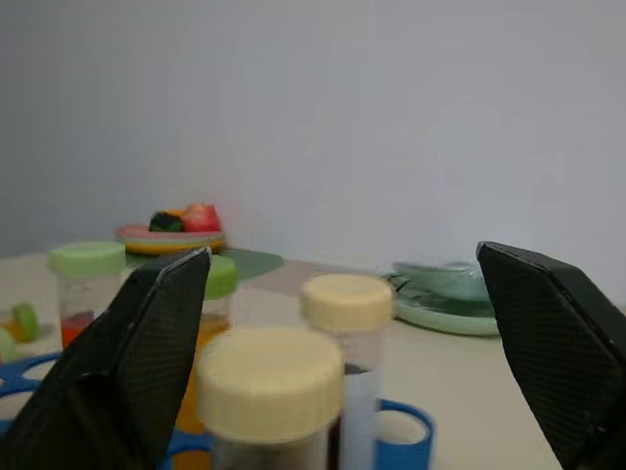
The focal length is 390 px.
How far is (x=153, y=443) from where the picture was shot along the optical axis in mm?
66

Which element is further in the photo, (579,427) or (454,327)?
(454,327)

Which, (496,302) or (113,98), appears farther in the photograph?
(113,98)

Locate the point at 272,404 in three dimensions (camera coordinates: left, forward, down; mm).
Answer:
(7, 78, 35)

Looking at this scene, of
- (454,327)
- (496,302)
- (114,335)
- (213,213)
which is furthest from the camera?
(213,213)

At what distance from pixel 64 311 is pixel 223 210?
626 millimetres

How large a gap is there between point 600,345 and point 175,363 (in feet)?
0.24

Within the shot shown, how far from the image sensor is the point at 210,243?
2.316 feet

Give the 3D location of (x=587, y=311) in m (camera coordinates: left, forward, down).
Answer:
(-0.047, 0.063, 0.013)

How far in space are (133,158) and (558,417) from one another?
963 millimetres

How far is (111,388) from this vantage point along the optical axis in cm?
5.6

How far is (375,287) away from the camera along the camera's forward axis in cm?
13.8

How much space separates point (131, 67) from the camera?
85.9 centimetres

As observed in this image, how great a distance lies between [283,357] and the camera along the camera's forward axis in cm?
8.8

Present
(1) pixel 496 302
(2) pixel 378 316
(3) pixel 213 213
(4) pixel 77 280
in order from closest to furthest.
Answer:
(1) pixel 496 302, (2) pixel 378 316, (4) pixel 77 280, (3) pixel 213 213

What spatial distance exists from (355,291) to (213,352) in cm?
6.1

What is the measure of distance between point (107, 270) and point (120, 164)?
0.82 m

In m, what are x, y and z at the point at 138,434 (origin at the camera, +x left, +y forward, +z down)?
(0.027, 0.062, 0.032)

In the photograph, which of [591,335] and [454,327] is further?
[454,327]

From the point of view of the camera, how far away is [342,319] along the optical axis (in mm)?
131

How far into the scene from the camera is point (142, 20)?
82.7 centimetres

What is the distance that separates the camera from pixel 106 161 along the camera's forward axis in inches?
37.01
